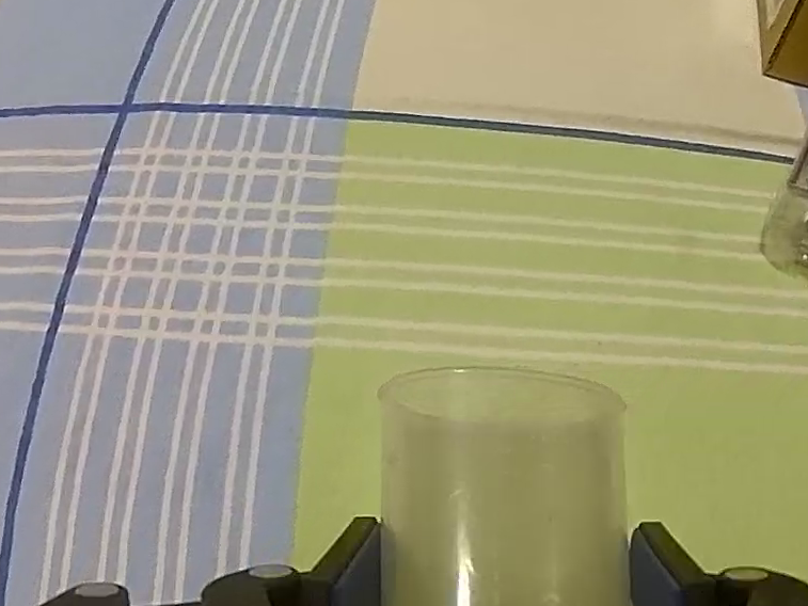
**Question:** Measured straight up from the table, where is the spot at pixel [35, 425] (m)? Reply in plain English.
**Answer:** It's 0.000 meters up.

